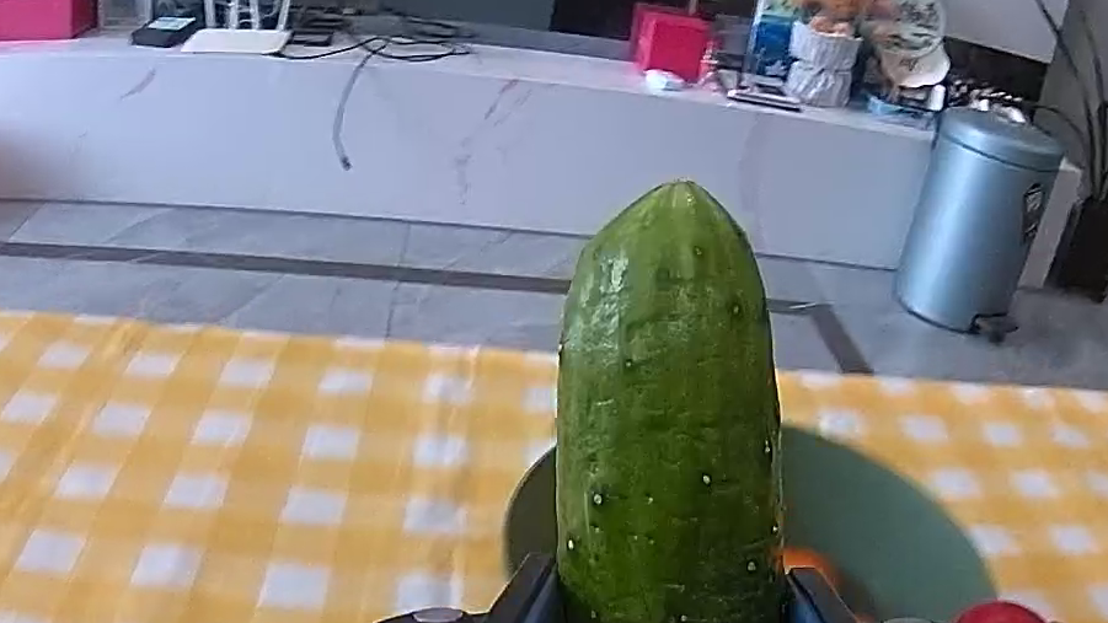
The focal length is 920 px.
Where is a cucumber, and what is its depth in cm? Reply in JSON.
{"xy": [669, 515], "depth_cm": 12.0}
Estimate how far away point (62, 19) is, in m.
1.447
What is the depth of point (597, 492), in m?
0.123
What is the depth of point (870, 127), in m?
1.766
